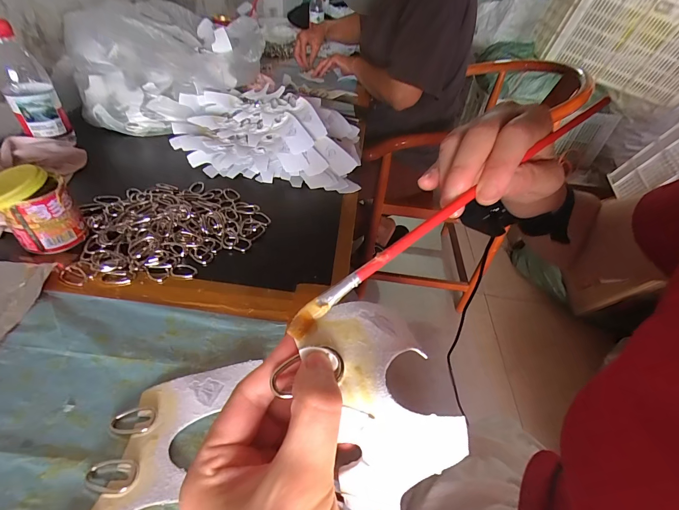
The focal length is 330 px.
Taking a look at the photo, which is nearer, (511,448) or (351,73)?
(511,448)

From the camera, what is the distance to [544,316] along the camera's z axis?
1.360 metres

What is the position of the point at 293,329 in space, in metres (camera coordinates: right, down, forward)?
(-0.022, 0.036, 0.160)

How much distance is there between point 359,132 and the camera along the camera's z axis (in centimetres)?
70.0

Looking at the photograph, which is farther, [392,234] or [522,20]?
[522,20]

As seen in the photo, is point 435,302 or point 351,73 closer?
point 351,73

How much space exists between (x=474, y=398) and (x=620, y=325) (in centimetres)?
62.0

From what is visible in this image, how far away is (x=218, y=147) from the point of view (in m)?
0.533

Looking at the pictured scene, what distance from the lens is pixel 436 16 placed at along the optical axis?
28.21 inches

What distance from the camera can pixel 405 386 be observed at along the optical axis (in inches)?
45.90

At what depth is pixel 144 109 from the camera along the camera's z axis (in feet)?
1.894

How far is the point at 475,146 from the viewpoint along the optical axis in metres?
0.192

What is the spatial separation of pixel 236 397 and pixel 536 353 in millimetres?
1431

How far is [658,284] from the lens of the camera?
4.037 feet

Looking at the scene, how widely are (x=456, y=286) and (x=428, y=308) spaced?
15.1cm

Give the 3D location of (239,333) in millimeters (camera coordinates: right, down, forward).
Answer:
(-98, 77, 322)

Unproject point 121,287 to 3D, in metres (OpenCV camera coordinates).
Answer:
(-0.232, 0.035, 0.350)

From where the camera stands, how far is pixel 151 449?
23.8cm

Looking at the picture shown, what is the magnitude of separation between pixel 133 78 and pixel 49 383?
0.523 meters

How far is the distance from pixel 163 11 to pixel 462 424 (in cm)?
82.1

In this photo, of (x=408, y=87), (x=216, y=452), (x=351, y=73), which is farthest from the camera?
(x=351, y=73)

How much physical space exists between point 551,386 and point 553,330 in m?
0.231

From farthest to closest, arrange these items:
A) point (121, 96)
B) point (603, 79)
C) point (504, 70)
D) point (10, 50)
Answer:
point (603, 79) → point (504, 70) → point (121, 96) → point (10, 50)
